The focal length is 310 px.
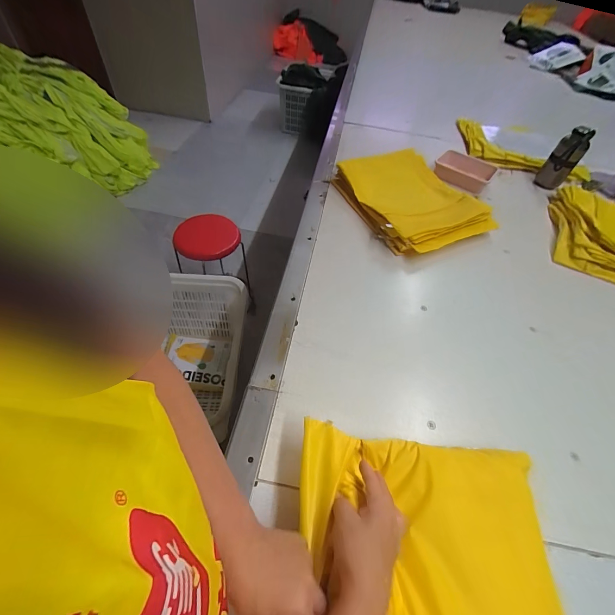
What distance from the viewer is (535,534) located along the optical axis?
1.142 feet

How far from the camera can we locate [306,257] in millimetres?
699

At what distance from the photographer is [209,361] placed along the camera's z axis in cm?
130.1

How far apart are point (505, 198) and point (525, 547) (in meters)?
0.913

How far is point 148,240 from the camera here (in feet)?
5.701

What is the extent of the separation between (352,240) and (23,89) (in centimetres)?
200.3

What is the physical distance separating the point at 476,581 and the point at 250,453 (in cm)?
29.4

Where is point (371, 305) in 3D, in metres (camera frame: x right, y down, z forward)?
(0.134, -0.005, 0.646)

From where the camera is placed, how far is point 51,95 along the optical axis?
157.2 centimetres

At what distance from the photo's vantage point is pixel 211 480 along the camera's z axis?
0.290 meters

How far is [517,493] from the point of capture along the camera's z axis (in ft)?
1.231

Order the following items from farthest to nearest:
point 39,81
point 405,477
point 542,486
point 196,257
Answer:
point 39,81
point 196,257
point 542,486
point 405,477

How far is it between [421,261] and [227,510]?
24.72 inches

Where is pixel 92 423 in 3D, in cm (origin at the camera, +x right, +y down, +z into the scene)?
(-12.6, 6.8, 18.0)

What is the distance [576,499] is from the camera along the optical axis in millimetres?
443

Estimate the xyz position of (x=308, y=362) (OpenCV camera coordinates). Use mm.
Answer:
(2, 97, 546)

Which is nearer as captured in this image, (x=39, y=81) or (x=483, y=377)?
(x=483, y=377)

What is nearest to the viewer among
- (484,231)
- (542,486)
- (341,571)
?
(341,571)

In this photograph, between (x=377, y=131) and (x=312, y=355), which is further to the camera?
(x=377, y=131)

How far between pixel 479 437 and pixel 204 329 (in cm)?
117.1

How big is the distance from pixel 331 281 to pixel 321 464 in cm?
38.6

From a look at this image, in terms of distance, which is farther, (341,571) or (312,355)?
(312,355)

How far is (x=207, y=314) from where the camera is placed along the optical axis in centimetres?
131.3
